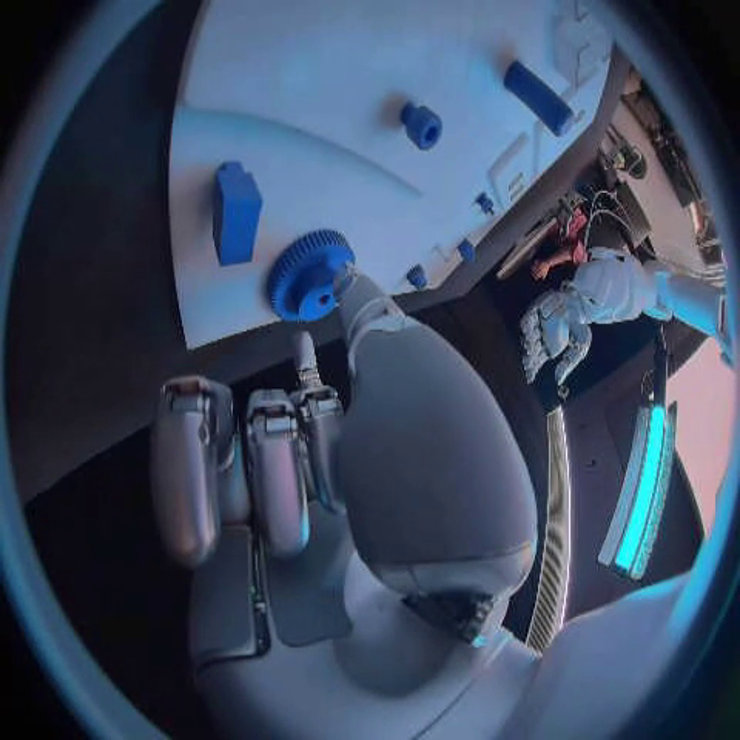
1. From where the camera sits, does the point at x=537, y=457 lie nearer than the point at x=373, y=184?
No
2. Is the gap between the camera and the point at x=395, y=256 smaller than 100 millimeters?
No
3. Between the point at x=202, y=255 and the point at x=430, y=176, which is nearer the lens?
point at x=202, y=255
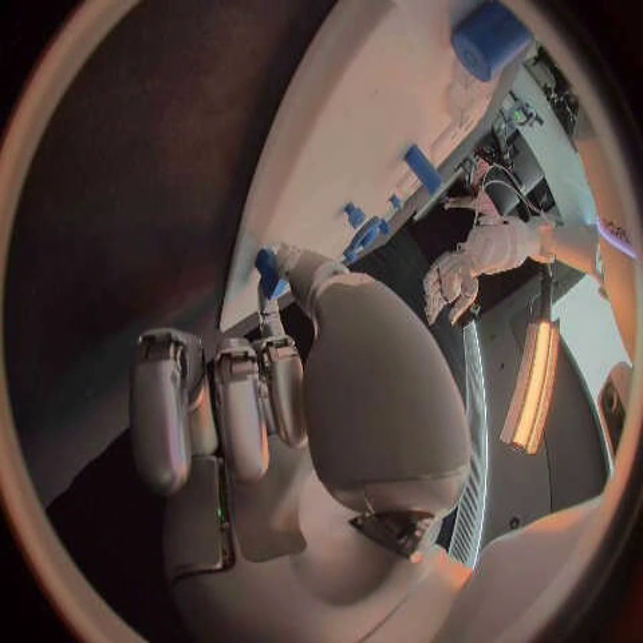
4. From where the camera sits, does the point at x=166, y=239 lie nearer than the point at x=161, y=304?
Yes
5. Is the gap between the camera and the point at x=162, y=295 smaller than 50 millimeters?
No
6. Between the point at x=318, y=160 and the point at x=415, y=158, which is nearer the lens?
point at x=318, y=160
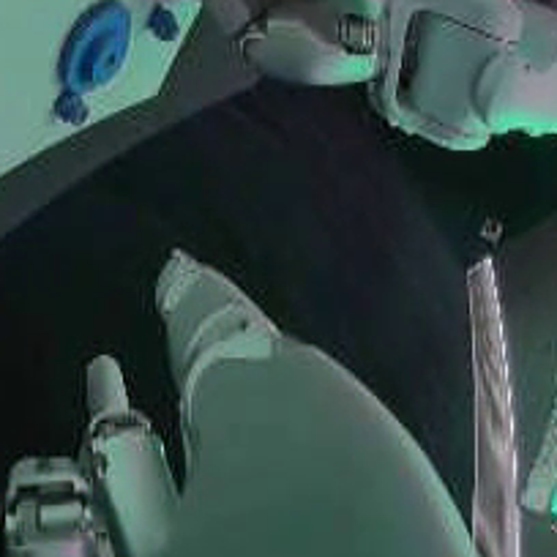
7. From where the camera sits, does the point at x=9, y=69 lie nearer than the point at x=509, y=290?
Yes
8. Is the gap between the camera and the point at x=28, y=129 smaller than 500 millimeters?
Yes
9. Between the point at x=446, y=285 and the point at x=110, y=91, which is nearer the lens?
point at x=110, y=91
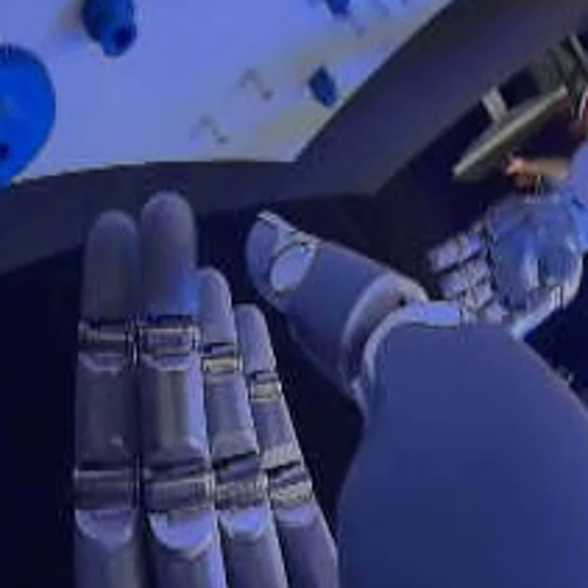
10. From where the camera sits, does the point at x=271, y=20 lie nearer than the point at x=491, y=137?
Yes
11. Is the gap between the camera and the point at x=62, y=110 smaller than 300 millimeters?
Yes
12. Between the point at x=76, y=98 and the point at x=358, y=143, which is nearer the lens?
point at x=76, y=98
